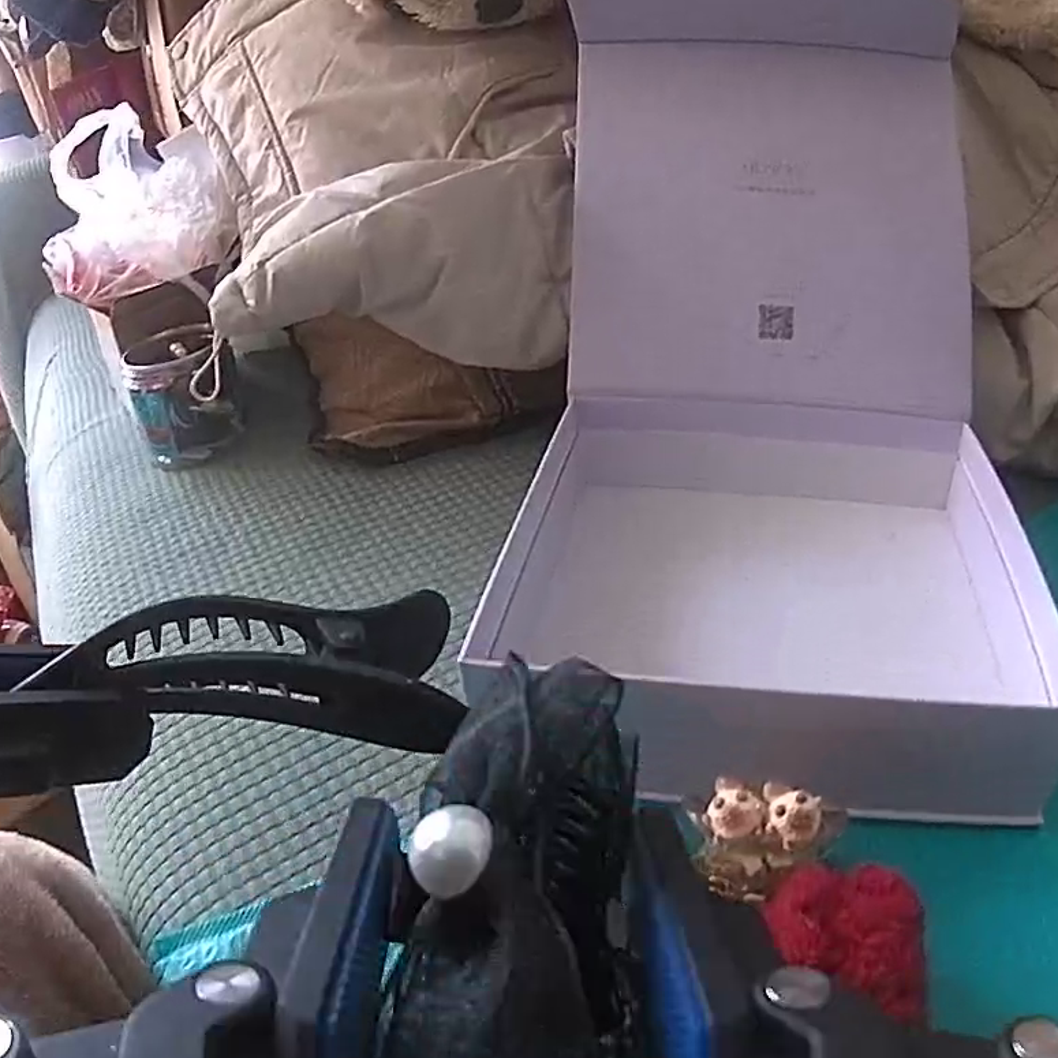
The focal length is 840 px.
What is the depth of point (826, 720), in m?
0.262
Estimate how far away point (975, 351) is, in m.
0.417
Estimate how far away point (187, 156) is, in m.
0.553
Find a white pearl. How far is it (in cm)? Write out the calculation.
Pixel: (447, 851)
Opposite edges: (449, 806), (449, 897)
Size in pixels = 897 - 806 = 91 px
Physical size ≈ 1.1 cm
Depth = focal length × physical size / size in pixels = 840 × 1.1 / 91 = 10.2 cm
